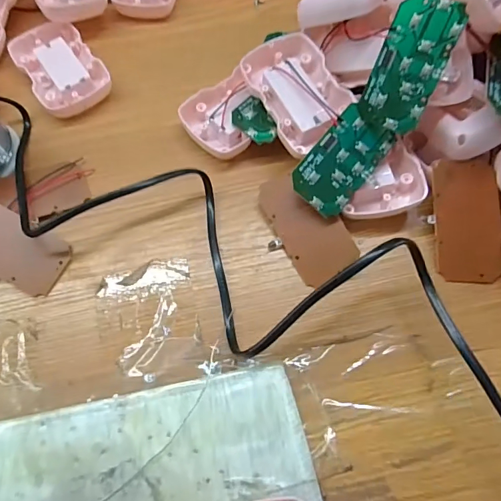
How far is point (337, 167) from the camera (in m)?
0.26
